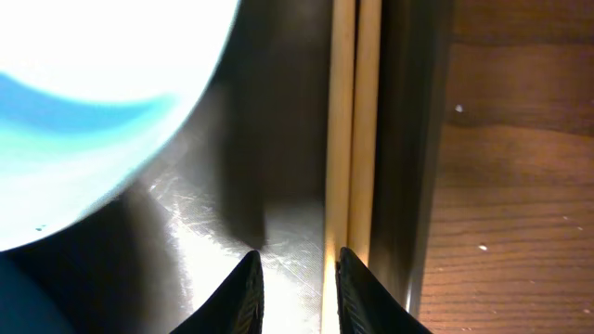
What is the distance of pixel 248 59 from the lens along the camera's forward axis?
9.3 centimetres

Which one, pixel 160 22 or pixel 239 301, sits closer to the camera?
pixel 239 301

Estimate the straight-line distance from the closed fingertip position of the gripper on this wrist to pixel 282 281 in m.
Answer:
0.017

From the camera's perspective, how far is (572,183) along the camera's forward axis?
0.354ft

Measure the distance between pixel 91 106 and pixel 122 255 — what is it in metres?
0.052

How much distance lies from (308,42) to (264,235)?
2.57 inches

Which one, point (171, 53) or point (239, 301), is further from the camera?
point (171, 53)

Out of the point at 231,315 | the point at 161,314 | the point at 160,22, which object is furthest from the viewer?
the point at 161,314

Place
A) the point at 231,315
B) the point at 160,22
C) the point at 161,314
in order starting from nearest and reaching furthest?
the point at 231,315, the point at 160,22, the point at 161,314

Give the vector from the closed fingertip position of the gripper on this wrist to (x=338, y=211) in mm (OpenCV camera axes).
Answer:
(15, -20, 4)

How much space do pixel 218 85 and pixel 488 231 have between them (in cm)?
10.9

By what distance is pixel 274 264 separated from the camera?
0.108m

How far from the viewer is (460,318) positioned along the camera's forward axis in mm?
118

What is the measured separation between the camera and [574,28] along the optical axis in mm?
96

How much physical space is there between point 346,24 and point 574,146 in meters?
0.091

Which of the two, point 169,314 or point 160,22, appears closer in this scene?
point 160,22

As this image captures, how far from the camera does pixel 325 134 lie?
9.9 centimetres

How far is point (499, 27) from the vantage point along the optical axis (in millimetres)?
95

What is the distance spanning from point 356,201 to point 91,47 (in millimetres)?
94

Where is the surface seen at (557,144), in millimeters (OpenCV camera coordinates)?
(92, -7, 104)

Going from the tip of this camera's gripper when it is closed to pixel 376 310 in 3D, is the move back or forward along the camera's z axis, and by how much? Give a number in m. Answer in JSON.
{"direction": "back", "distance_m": 0.034}

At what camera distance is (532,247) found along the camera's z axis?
0.370 ft

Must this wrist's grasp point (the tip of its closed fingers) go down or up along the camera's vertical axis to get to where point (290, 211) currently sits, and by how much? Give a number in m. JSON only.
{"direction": "up", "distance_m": 0.019}

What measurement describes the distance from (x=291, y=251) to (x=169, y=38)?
0.262ft

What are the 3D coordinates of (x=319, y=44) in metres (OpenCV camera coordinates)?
(0.008, -0.037, 0.092)

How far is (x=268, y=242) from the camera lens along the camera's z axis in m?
0.106

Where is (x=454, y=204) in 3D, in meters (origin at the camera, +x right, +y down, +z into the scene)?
(0.058, 0.014, 0.108)
